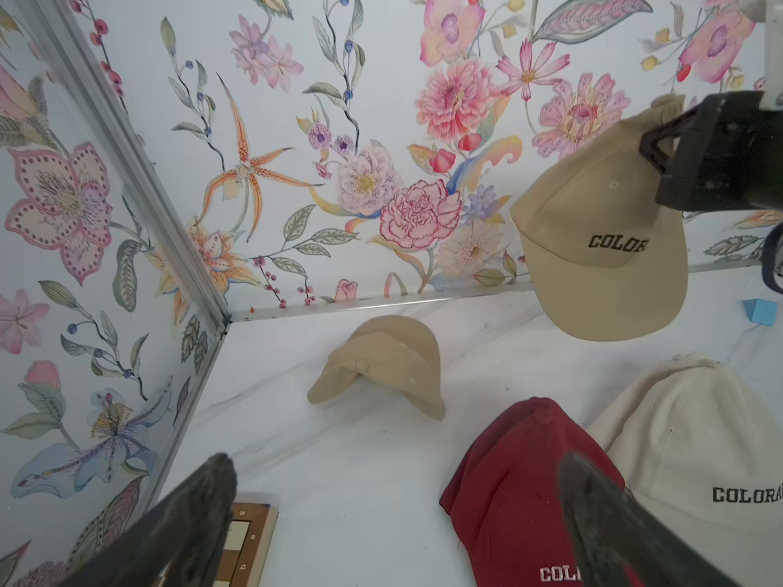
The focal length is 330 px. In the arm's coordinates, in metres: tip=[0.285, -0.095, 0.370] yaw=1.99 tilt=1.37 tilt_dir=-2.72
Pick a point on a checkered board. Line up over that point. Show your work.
Checkered board: pixel (245, 533)
Spot straight below the gripper: below the picture
Error right in the picture ≈ -0.192 m
Error up in the picture ≈ 0.088 m
Picture right, in the arm's axes = (cos(yaw), sin(yaw)) = (cos(1.99), sin(1.99)) = (-0.407, 0.913)
Picture up, in the arm's axes = (-sin(yaw), cos(yaw)) = (-0.913, -0.407)
Move = error right * picture right + error up * picture up = -0.192 * (-0.407, 0.913) + 0.088 * (-0.913, -0.407) = (-0.002, -0.211) m
Goal = tip + move = (0.285, -0.095) + (-0.002, -0.211) = (0.283, -0.306) m
Length of the move = sqrt((-0.002)^2 + (-0.211)^2) = 0.211 m
Lined up before moving (within 0.02 m)? 0.211 >= 0.02, so no
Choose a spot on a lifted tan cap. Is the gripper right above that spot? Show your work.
Lifted tan cap: pixel (599, 284)
Spot straight below the gripper: below the picture
Error right in the picture ≈ 0.200 m
Error up in the picture ≈ 0.221 m
Picture right, in the arm's axes = (cos(yaw), sin(yaw)) = (cos(1.99), sin(1.99)) = (-0.407, 0.913)
Picture up, in the arm's axes = (-sin(yaw), cos(yaw)) = (-0.913, -0.407)
Move = error right * picture right + error up * picture up = 0.200 * (-0.407, 0.913) + 0.221 * (-0.913, -0.407) = (-0.283, 0.093) m
Goal = tip + move = (0.285, -0.095) + (-0.283, 0.093) = (0.002, -0.002) m
Length of the move = sqrt((-0.283)^2 + 0.093^2) = 0.298 m
Lined up (within 0.02 m)? 0.298 >= 0.02, so no
